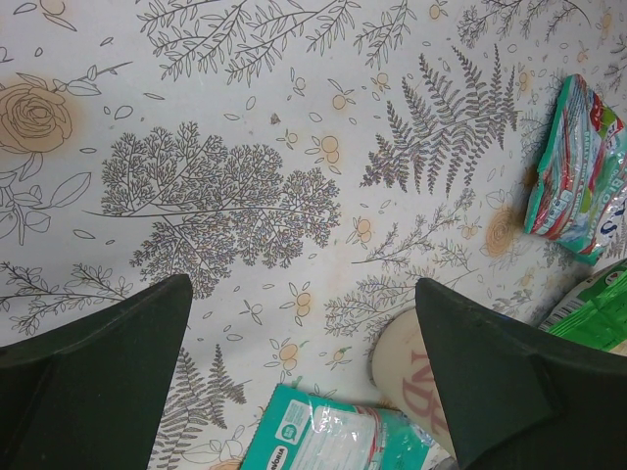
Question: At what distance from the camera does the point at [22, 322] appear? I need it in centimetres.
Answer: 16.7

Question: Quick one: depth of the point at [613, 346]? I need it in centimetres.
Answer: 34.9

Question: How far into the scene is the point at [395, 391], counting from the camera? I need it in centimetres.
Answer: 26.4

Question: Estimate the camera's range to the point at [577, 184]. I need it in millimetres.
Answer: 312

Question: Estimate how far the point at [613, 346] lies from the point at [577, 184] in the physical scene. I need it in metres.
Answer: 0.160

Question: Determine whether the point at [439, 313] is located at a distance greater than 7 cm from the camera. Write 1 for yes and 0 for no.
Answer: 1

